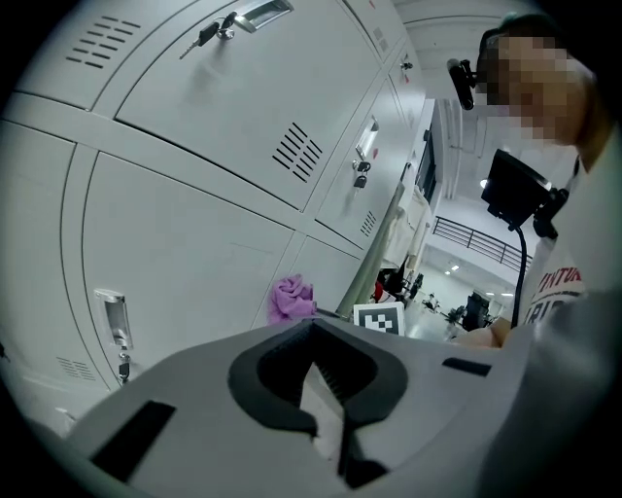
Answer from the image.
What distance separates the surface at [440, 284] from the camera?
Roughly 4766 mm.
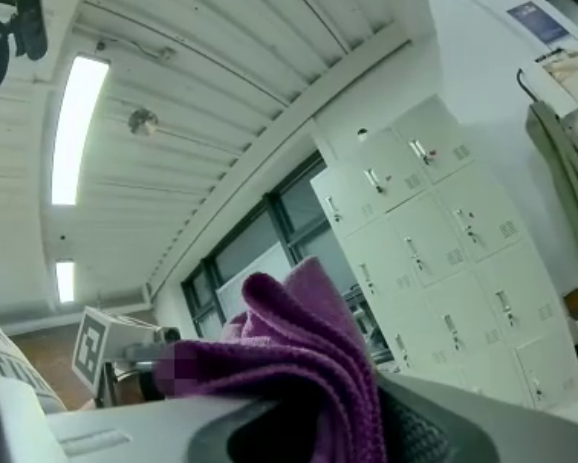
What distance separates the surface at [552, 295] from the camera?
Roughly 595 mm.
